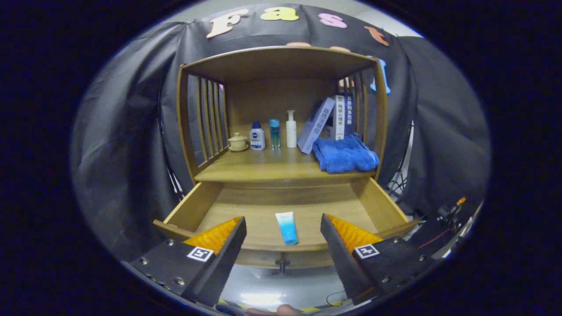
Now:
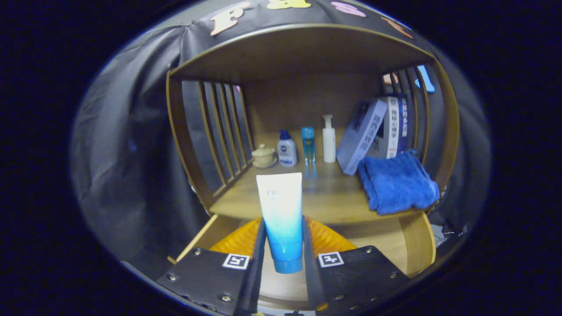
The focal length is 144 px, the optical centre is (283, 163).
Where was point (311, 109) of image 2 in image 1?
[278, 106]
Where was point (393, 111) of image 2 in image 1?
[339, 105]
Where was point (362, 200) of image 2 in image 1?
[315, 166]
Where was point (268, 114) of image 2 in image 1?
[244, 109]
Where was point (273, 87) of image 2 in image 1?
[250, 87]
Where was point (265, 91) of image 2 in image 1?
[243, 90]
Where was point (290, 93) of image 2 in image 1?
[262, 93]
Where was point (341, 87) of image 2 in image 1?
[302, 90]
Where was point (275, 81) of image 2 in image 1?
[252, 83]
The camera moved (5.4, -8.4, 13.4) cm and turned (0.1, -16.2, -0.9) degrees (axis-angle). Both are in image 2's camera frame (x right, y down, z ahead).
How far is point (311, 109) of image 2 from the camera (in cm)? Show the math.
Match in image 1: (278, 106)
Lens distortion: too large to triangulate
Depth ≈ 46.5 cm
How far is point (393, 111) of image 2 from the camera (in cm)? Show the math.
Match in image 1: (339, 105)
Lens distortion: too large to triangulate
Depth ≈ 26.4 cm
